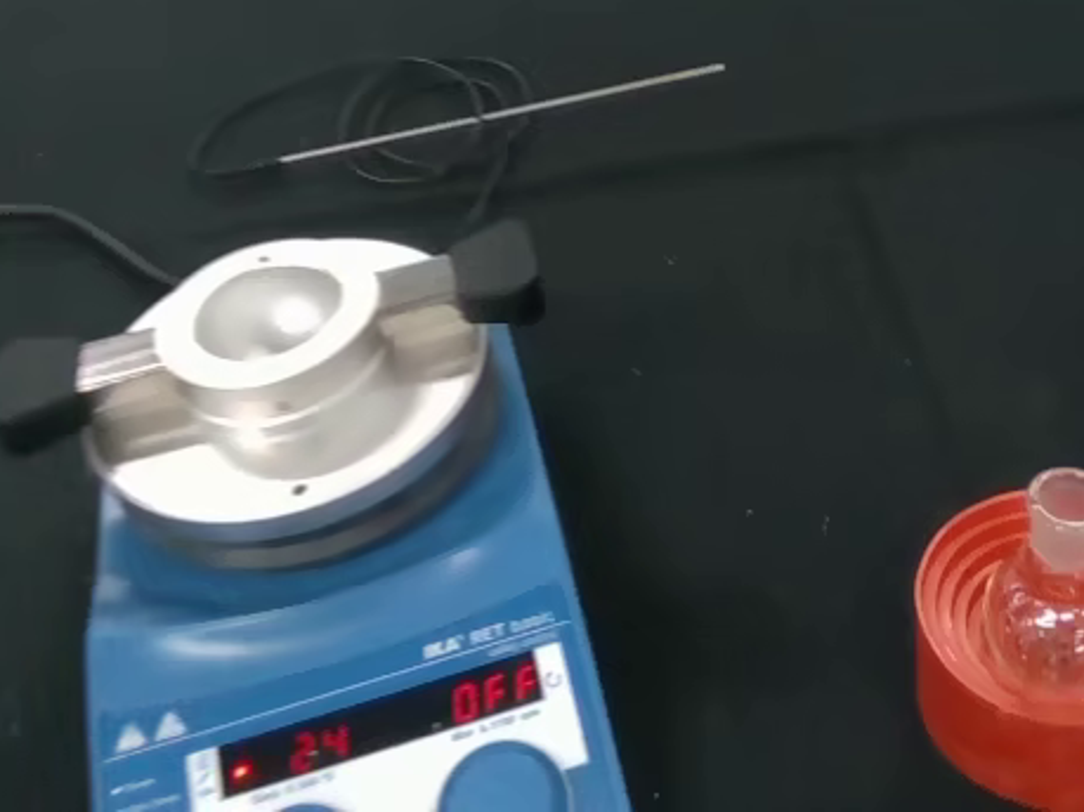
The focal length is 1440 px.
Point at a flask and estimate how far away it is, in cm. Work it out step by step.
Position in the image: (1052, 607)
Edges: (1062, 468), (1062, 697)
Size in pixels = 697 - 468 = 229 px
Physical size ≈ 7.5 cm
Depth = focal length × physical size / size in pixels = 1440 × 7.5 / 229 = 47.2 cm
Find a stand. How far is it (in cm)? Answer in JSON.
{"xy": [1073, 718], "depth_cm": 44.0}
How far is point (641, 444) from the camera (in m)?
0.605
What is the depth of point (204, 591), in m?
0.490
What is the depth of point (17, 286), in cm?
72.1
